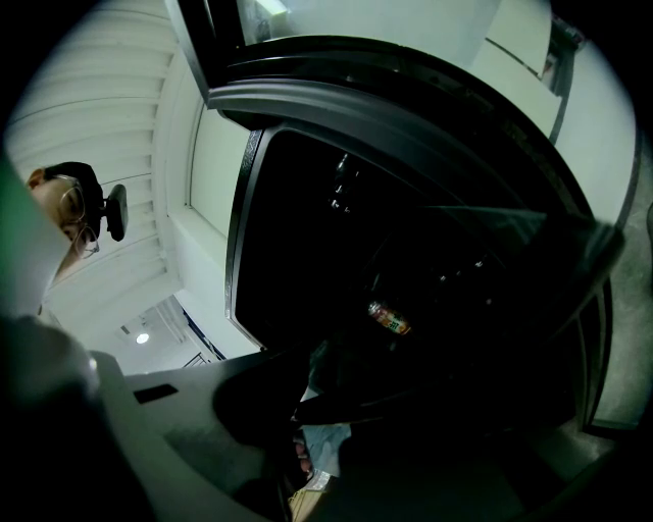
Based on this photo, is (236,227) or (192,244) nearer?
(236,227)

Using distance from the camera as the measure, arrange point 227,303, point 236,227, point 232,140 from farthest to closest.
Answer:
point 232,140 > point 227,303 > point 236,227

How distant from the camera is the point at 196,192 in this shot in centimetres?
109.3

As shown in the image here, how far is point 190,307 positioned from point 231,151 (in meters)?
2.522

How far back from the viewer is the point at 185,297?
1940 millimetres

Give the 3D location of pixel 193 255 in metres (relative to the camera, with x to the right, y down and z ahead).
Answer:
(-1.167, -0.065, 1.105)

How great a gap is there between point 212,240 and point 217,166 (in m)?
0.559

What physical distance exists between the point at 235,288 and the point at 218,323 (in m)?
1.814

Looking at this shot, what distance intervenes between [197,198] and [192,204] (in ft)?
0.535

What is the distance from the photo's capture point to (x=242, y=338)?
1312 mm

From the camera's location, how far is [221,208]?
3.295 feet

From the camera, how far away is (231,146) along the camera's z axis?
0.744 m

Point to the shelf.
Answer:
(510, 255)

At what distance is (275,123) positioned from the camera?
10.5cm

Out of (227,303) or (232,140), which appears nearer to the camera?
(227,303)

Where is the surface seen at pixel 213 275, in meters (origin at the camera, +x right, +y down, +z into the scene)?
(-0.869, 0.100, 1.033)

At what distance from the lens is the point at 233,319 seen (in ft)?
0.880

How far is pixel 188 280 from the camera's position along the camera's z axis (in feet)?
4.868
